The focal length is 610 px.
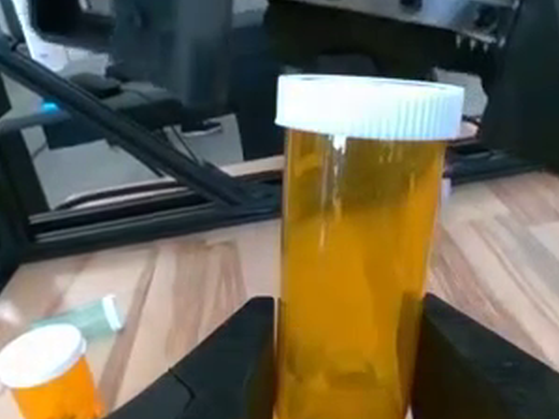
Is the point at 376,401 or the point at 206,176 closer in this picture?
the point at 376,401

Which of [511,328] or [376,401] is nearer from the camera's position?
[376,401]

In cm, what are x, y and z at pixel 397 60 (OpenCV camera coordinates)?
(3.2, -4.1, 16.7)

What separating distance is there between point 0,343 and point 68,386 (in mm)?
180

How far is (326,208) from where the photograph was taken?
84 millimetres

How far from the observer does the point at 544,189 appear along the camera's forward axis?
539mm

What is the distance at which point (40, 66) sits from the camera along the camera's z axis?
523 mm

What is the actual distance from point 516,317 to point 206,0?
321 millimetres

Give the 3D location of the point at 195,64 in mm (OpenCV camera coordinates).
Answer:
(-19, -33, 140)

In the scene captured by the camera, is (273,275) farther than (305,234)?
Yes

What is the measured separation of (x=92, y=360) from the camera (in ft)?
1.390

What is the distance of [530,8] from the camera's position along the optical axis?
0.446 ft

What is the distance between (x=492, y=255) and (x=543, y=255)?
0.116ft

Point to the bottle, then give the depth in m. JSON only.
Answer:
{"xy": [361, 279], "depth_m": 0.086}

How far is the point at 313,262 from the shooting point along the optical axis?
0.285 feet

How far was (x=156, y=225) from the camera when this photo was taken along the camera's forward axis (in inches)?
23.10

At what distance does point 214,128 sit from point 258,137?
73 mm

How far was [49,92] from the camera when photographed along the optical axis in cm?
52.8
